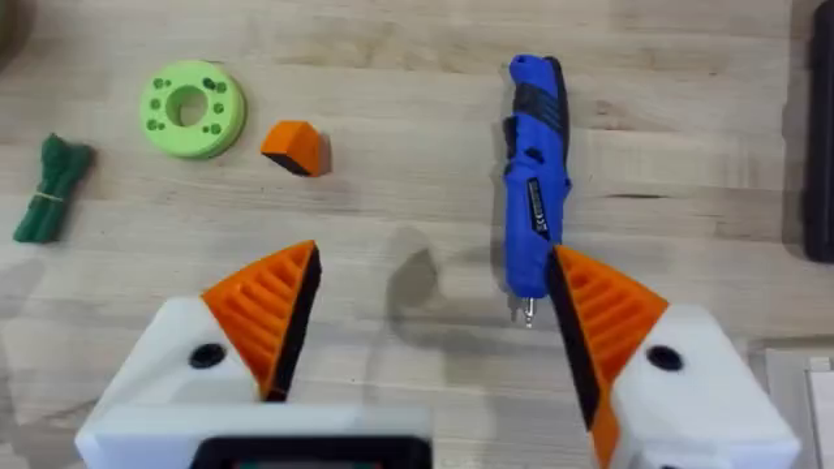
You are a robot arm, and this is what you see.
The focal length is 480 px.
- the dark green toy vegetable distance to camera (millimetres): 420
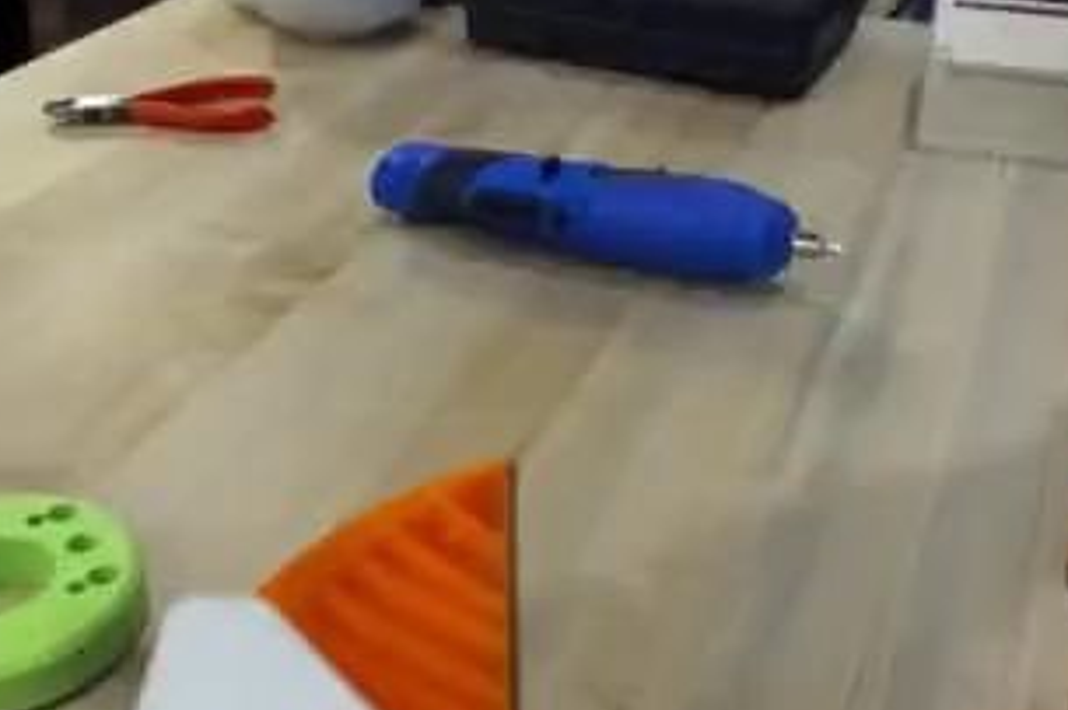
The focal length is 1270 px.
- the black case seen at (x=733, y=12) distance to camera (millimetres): 760
